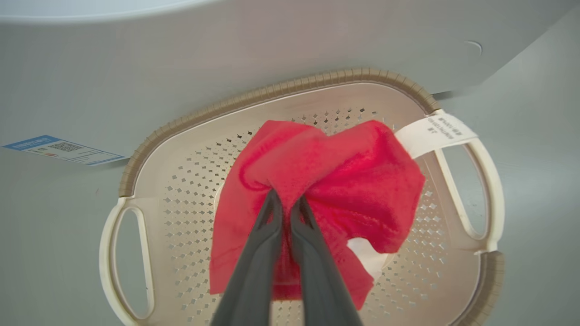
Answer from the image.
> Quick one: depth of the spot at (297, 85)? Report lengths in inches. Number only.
7.6
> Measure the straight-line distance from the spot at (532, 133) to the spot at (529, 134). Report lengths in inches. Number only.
0.3
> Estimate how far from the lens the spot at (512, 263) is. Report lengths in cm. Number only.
32.2
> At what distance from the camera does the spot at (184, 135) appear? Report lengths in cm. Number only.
20.5
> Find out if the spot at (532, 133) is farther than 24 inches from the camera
No
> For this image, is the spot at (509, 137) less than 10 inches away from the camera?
No
